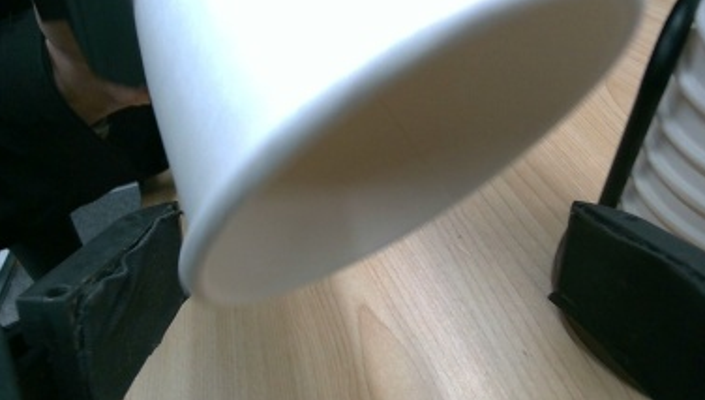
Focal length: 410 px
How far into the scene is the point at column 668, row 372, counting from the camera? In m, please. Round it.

Approximately 0.07 metres

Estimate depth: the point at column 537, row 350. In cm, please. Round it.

Approximately 19 centimetres

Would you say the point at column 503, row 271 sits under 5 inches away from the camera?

No

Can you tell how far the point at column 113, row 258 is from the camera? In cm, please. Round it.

Approximately 7 centimetres

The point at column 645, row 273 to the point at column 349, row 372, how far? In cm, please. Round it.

Approximately 15 centimetres

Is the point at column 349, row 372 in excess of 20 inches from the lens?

No

